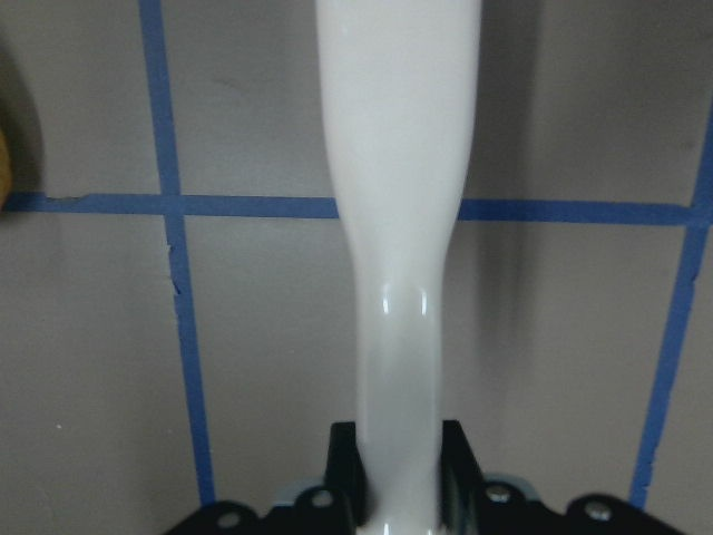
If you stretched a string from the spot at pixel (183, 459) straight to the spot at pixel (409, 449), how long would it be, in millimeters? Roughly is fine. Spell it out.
Two hundred nine millimetres.
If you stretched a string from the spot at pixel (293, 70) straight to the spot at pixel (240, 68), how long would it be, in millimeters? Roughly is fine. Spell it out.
Twenty-three millimetres.
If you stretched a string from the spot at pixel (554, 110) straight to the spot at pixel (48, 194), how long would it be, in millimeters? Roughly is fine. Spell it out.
Two hundred thirty-six millimetres.
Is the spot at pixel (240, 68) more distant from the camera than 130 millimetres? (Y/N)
Y.
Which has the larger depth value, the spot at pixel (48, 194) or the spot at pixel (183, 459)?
The spot at pixel (183, 459).
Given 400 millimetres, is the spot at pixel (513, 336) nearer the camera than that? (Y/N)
Y.
